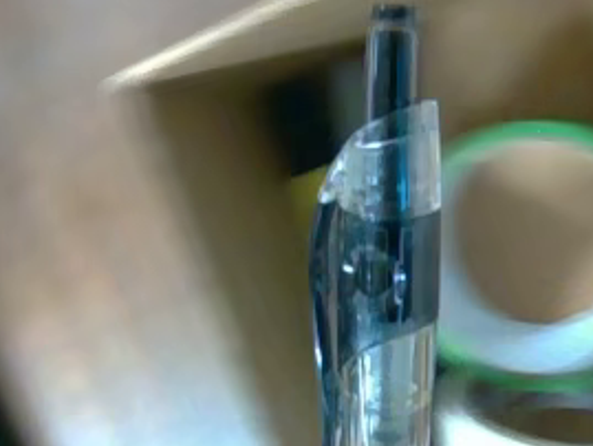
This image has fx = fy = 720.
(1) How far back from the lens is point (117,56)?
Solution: 0.325 meters.
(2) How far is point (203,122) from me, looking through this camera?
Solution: 0.237 meters from the camera.
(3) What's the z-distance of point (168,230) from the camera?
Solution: About 0.332 meters from the camera.
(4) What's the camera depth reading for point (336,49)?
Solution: Its depth is about 0.259 meters.
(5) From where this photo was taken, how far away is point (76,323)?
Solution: Looks like 0.363 meters.
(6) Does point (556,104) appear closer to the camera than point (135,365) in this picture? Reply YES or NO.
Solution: YES
